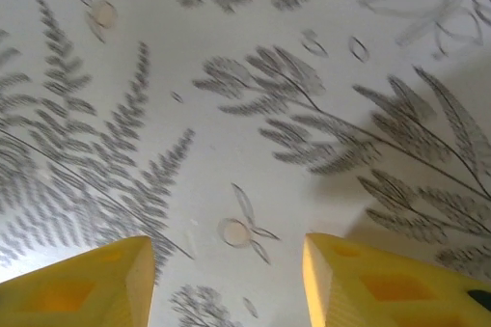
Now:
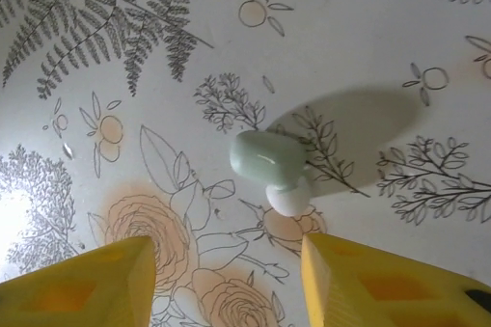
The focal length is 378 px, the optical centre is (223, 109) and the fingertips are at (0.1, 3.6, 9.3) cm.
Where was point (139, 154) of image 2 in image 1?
out of view
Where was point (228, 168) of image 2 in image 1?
out of view
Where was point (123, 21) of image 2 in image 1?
[94, 209]
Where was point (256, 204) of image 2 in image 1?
out of view
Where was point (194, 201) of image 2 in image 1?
out of view
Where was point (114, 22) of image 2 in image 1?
[83, 207]
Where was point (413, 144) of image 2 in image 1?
out of view
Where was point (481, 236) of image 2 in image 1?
out of view
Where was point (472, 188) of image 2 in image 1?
out of view
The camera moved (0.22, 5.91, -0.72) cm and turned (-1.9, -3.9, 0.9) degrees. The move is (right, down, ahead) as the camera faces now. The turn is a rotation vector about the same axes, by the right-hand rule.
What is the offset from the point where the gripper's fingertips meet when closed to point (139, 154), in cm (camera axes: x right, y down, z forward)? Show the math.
Same point in image 1: out of view, so can't triangulate
Depth ≈ 13.5 cm
Right of the camera = (x - centre x) · depth / focal length = (139 - 223) · 13.5 / 378 = -3.0 cm
Down from the camera = (y - centre y) · depth / focal length = (154 - 109) · 13.5 / 378 = 1.6 cm
From the fingertips = (right, down, depth) - fingertips = (-3.0, 1.6, 13.5) - (0.1, 3.6, 9.3) = (-3.1, -2.0, 4.2) cm
Between the fingers? no
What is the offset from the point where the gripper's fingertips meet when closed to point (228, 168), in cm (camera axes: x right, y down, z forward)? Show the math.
Same point in image 1: out of view, so can't triangulate
Depth ≈ 12.1 cm
Right of the camera = (x - centre x) · depth / focal length = (228 - 223) · 12.1 / 378 = 0.2 cm
Down from the camera = (y - centre y) · depth / focal length = (168 - 109) · 12.1 / 378 = 1.9 cm
From the fingertips = (right, down, depth) - fingertips = (0.2, 1.9, 12.1) - (0.1, 3.6, 9.3) = (0.1, -1.7, 2.8) cm
Between the fingers? no
